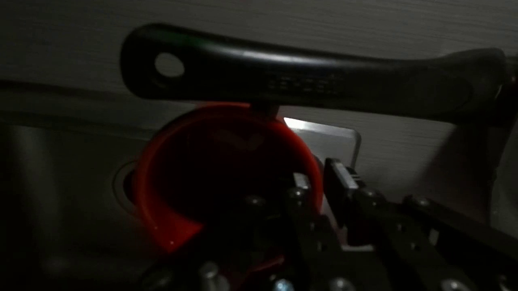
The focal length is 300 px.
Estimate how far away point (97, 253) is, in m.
0.486
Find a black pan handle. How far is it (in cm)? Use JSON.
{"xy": [303, 76], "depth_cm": 12.3}
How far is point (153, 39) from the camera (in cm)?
11.2
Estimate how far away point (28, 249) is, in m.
0.438
